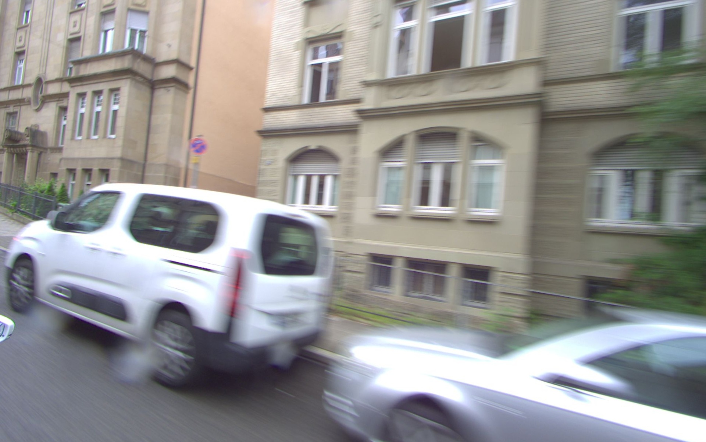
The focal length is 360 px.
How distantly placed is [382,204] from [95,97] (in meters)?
13.8

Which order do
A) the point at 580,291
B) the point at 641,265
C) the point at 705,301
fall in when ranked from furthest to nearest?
the point at 580,291
the point at 641,265
the point at 705,301

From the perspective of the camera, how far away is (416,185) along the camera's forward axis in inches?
360

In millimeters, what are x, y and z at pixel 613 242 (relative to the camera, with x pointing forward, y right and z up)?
(7983, 5687, -236)

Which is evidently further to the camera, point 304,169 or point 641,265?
point 304,169

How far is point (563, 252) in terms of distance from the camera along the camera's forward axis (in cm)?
828

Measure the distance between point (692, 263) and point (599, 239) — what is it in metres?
1.83

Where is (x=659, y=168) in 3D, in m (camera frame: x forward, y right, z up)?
(6.31, 5.31, 1.04)

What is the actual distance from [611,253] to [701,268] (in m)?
1.59

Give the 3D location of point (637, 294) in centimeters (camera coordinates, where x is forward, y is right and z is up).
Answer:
(714, 557, -121)

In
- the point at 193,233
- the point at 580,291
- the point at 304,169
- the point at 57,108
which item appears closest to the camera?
the point at 193,233

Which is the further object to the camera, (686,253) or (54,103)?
(54,103)

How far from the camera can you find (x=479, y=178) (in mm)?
8591

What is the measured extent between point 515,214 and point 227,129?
46.4 feet

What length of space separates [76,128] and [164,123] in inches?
177

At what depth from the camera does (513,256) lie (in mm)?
7736

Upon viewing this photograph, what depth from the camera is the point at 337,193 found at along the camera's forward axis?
11311 mm

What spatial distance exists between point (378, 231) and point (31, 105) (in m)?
20.9

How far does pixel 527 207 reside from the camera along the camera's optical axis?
7.67 metres

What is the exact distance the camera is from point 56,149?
17.6m

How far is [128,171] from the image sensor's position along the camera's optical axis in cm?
1437

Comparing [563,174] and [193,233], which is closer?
[193,233]

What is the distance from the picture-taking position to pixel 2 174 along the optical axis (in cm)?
1853
